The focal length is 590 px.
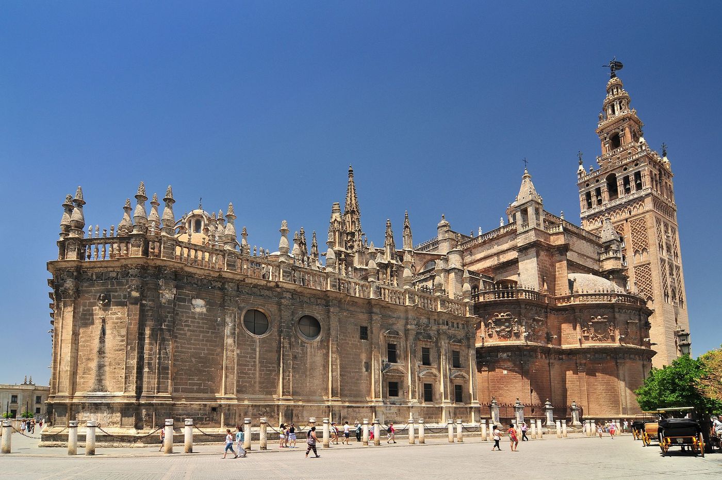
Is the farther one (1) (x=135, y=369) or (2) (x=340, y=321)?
(2) (x=340, y=321)

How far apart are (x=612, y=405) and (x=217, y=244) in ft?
101

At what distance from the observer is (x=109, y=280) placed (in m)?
24.7

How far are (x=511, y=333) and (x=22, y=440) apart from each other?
3063 centimetres

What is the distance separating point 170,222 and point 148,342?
530cm

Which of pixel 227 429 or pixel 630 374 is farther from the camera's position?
pixel 630 374

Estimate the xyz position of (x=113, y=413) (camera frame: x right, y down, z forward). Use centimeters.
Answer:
(-968, 678, 2314)

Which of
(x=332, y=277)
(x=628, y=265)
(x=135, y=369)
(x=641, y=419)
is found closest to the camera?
(x=135, y=369)

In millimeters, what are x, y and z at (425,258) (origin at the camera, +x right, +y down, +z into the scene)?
(5914, 1720, 54125)

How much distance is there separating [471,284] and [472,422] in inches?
500

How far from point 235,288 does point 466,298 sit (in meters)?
17.0

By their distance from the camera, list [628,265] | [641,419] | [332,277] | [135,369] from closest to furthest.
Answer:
[135,369], [332,277], [641,419], [628,265]

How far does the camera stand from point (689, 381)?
3619 centimetres

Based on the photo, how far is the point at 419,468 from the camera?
16.3 meters

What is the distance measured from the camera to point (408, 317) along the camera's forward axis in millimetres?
34000

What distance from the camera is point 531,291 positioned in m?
43.0

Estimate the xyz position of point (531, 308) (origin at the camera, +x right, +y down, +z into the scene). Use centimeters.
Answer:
(1238, 496, 4303)

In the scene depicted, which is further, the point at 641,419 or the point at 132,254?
the point at 641,419

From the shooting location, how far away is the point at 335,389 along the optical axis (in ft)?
96.8

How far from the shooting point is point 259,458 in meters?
19.5

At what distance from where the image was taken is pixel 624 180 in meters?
66.0

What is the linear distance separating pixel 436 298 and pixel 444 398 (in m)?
5.97

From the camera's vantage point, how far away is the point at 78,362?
78.8ft
